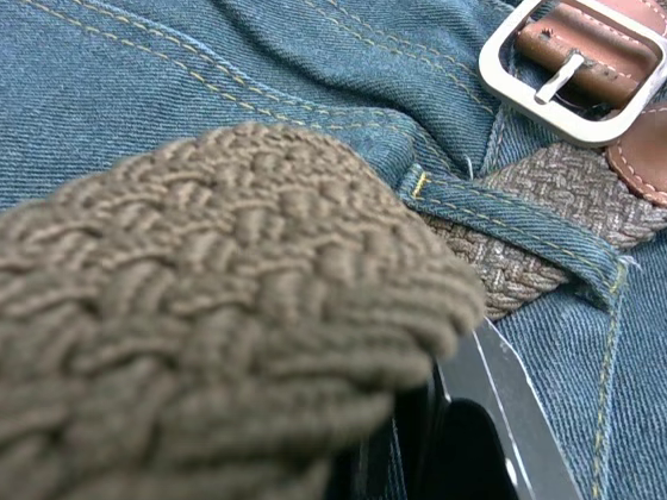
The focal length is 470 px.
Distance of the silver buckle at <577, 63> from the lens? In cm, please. Depth: 11.9 centimetres.
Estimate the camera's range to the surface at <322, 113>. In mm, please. 111 millimetres from the camera.
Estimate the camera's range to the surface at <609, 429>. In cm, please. I'd estimate 9.1 centimetres.
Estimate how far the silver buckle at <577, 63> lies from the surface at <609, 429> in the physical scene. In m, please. Best guess: 0.088 metres.
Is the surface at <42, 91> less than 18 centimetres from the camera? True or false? true
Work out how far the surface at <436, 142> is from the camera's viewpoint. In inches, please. Looks like 4.5 inches.
